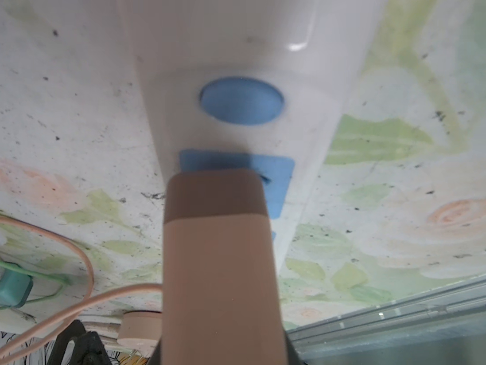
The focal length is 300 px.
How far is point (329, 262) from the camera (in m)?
0.21
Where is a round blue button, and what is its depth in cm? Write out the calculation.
Position in the image: (242, 101)
Opposite edges: (199, 101), (285, 101)
Span in pixels = 285 - 199 = 86 px
Actual span ~ 2.0 cm
Depth = focal length * actual span / span in pixels = 300 * 2.0 / 86 = 7.0 cm
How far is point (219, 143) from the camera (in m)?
0.08
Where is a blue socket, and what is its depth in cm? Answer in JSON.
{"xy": [281, 181], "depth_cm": 9.1}
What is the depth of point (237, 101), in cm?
6.8
